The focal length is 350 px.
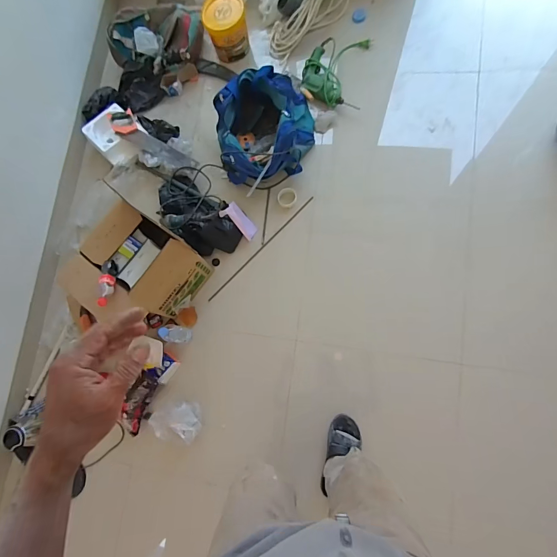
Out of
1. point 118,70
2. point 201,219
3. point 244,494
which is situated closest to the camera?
point 244,494

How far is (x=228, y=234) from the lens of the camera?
141.9 centimetres

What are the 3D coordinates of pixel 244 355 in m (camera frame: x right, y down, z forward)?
(-0.147, 0.324, 1.428)

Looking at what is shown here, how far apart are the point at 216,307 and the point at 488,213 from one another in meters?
1.091

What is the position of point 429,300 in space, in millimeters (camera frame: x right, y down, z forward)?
(568, 89, 1394)

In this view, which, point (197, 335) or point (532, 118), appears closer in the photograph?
point (197, 335)

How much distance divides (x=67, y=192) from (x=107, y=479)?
1.253 meters

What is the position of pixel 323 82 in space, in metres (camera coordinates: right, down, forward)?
(0.175, -0.800, 1.515)

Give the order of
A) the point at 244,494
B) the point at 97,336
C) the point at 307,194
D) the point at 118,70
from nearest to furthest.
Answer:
the point at 97,336, the point at 244,494, the point at 307,194, the point at 118,70

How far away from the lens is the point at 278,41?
5.327 feet

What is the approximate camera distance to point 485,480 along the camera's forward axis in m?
1.148

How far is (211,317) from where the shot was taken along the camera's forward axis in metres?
1.439

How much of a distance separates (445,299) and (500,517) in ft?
2.326

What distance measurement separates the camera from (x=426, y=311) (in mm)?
1384

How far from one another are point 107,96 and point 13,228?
846 millimetres

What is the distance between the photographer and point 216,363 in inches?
56.04

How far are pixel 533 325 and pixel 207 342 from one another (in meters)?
1.136

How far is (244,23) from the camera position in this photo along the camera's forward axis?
5.081 feet

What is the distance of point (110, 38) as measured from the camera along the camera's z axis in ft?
5.285

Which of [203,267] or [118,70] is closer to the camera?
[203,267]

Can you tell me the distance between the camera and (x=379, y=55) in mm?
1639

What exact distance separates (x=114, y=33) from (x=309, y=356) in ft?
5.510
